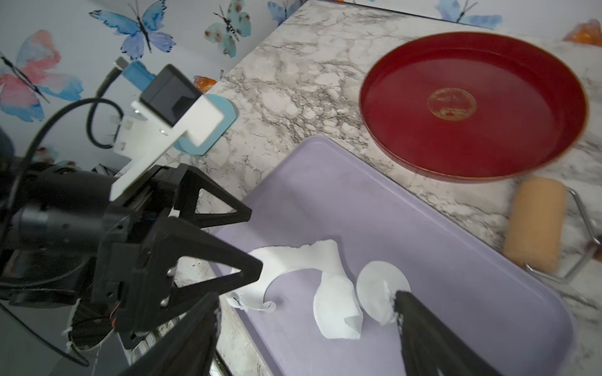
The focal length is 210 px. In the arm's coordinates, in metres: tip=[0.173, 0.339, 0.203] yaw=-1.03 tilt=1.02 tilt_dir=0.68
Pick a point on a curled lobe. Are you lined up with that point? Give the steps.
Curled lobe: pixel (335, 299)
Spot straight below the gripper: (337, 316)
Error right in the picture ≈ -0.001 m
Error up in the picture ≈ 0.017 m
Picture right, in the arm's axes = (cos(yaw), sin(yaw)) = (cos(-1.03), sin(-1.03)) = (0.515, -0.857)
Picture up, in the arm's axes = (-sin(yaw), cos(yaw)) = (0.857, 0.515)
Move = error right × picture right + error up × picture up = -0.001 × (0.515, -0.857) + 0.017 × (0.857, 0.515) = (0.014, 0.010) m
Target = tip + move = (0.173, 0.339) + (0.014, 0.010) = (0.187, 0.349) m
Distance to move = √(0.014² + 0.010²) = 0.017 m
Lined up (within 0.02 m)? 0.017 < 0.02, so yes
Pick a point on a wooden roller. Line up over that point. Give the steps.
Wooden roller: pixel (534, 224)
Spot straight below the gripper: (337, 316)
Error right in the picture ≈ 0.219 m
Error up in the picture ≈ 0.081 m
Picture right, in the arm's axes = (cos(yaw), sin(yaw)) = (cos(-1.03), sin(-1.03)) = (0.515, -0.857)
Picture up, in the arm's axes = (-sin(yaw), cos(yaw)) = (0.857, 0.515)
Move = error right × picture right + error up × picture up = 0.219 × (0.515, -0.857) + 0.081 × (0.857, 0.515) = (0.182, -0.146) m
Target = tip + move = (0.173, 0.339) + (0.182, -0.146) = (0.355, 0.193) m
Distance to move = √(0.182² + (-0.146)²) = 0.233 m
Lined up before moving (within 0.02 m)? 0.233 ≥ 0.02, so no
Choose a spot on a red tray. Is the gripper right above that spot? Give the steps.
Red tray: pixel (472, 107)
Spot straight below the gripper: (337, 316)
Error right in the picture ≈ 0.240 m
Error up in the picture ≈ 0.279 m
Picture right, in the arm's axes = (cos(yaw), sin(yaw)) = (cos(-1.03), sin(-1.03)) = (0.515, -0.857)
Picture up, in the arm's axes = (-sin(yaw), cos(yaw)) = (0.857, 0.515)
Move = error right × picture right + error up × picture up = 0.240 × (0.515, -0.857) + 0.279 × (0.857, 0.515) = (0.363, -0.062) m
Target = tip + move = (0.173, 0.339) + (0.363, -0.062) = (0.536, 0.277) m
Distance to move = √(0.363² + (-0.062)²) = 0.368 m
Lined up (within 0.02 m)? 0.368 ≥ 0.02, so no
